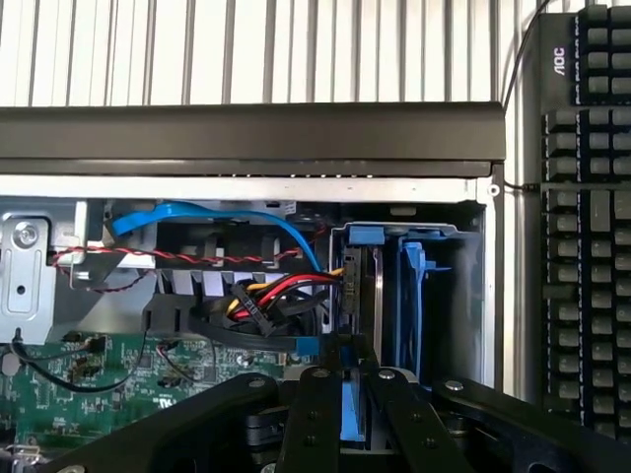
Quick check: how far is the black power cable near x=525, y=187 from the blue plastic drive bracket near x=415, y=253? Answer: 18.1cm
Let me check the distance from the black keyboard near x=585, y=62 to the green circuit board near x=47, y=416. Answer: 54.0cm
